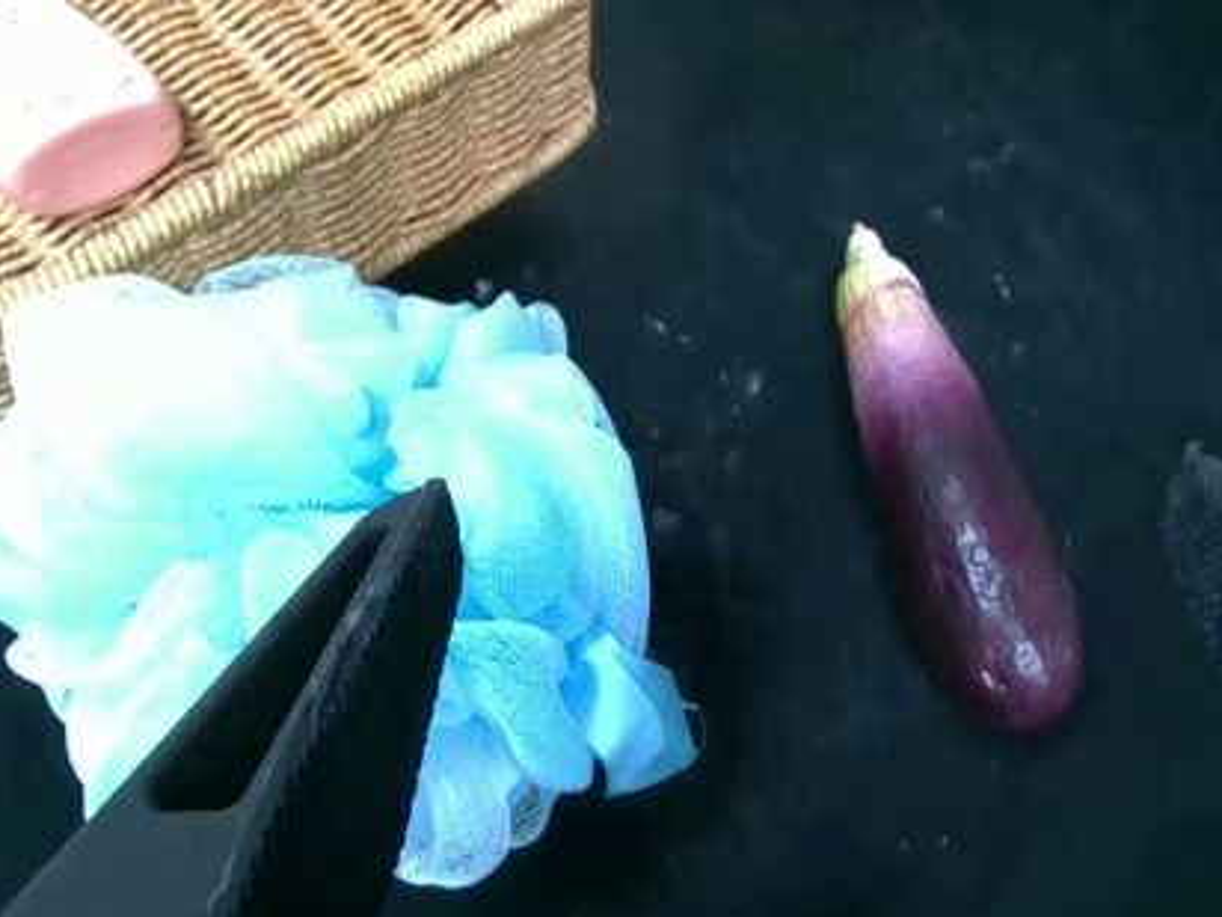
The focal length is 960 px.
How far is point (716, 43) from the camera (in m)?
0.354
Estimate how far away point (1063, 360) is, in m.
0.326
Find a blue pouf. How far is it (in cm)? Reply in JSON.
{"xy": [277, 508], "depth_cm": 16.6}
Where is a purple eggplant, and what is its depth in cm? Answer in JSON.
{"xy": [959, 520], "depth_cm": 26.2}
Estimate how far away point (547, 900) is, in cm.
24.2
